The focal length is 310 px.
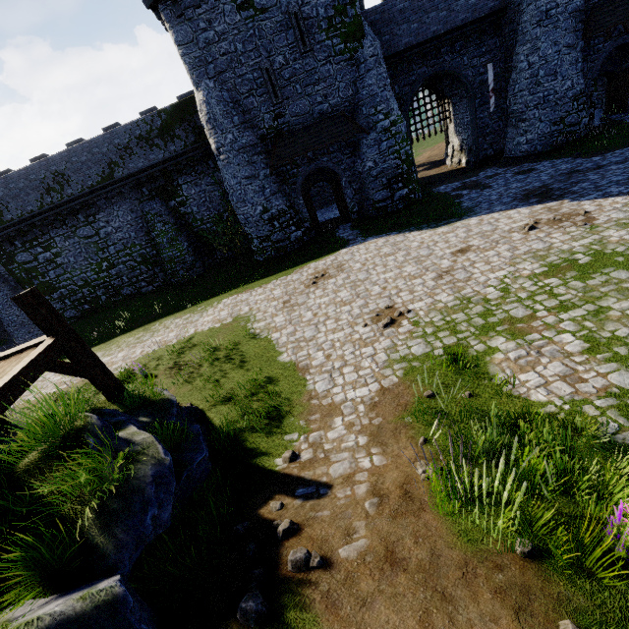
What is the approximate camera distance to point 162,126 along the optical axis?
65.7 ft

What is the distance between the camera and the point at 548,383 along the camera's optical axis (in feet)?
20.7

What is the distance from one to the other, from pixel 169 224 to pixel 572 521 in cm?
2452

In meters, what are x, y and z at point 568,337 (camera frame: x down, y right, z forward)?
(0.52, 5.73, 7.10)

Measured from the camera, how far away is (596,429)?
5145mm

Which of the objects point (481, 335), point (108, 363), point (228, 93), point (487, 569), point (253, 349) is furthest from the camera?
point (228, 93)

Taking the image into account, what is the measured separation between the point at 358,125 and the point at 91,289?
22.8 metres

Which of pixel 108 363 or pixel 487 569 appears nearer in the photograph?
pixel 487 569

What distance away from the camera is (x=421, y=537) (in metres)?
4.14

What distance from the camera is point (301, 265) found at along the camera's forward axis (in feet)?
56.5

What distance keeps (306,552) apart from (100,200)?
2566 cm

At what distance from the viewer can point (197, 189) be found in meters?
22.4

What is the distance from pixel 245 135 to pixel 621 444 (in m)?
20.3

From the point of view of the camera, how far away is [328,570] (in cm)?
391

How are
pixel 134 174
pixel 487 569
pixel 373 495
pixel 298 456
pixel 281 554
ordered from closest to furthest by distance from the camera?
pixel 487 569, pixel 281 554, pixel 373 495, pixel 298 456, pixel 134 174

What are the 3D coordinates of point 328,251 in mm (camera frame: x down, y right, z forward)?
(-3660, 823, 18156)

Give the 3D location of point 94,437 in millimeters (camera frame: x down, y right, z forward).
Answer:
(1826, -3252, 4656)

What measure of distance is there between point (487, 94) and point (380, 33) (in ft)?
29.1

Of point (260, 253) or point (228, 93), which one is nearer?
point (228, 93)

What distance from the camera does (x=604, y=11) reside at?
58.7 feet

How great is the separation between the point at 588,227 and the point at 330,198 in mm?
21125

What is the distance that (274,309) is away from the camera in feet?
44.6

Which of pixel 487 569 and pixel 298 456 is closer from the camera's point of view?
pixel 487 569
